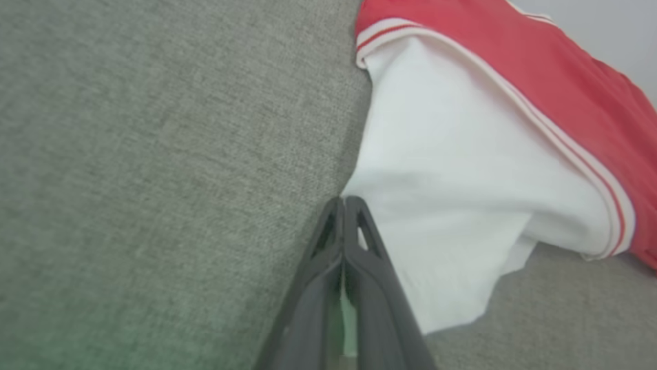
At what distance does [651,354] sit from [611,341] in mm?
35

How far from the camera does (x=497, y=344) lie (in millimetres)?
110

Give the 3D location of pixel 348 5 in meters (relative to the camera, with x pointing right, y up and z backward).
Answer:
(0.010, 0.086, -0.161)

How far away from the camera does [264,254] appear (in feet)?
0.299

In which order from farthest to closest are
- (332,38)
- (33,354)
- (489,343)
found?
(332,38) → (489,343) → (33,354)

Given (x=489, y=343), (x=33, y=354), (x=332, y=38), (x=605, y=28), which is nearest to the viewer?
(x=33, y=354)

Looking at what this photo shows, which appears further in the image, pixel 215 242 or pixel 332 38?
pixel 332 38

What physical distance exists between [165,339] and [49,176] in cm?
4.7

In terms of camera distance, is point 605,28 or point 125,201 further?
point 605,28

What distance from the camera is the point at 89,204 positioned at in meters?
0.080

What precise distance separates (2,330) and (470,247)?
0.444ft

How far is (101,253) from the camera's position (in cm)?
7.7

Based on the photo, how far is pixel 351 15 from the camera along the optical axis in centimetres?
15.8

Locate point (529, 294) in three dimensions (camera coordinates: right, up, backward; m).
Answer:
(0.079, -0.043, -0.126)

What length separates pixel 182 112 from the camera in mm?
98

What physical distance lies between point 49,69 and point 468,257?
0.472 ft

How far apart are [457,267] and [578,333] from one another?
0.065 metres

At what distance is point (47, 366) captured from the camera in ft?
0.217

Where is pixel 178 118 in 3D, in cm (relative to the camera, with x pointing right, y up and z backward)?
(-4.3, 1.9, -9.7)

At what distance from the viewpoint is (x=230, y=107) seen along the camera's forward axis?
0.106 metres

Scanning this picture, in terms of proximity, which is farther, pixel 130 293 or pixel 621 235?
pixel 621 235

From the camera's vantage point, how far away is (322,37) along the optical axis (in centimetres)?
14.0

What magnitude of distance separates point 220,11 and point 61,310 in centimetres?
10.5
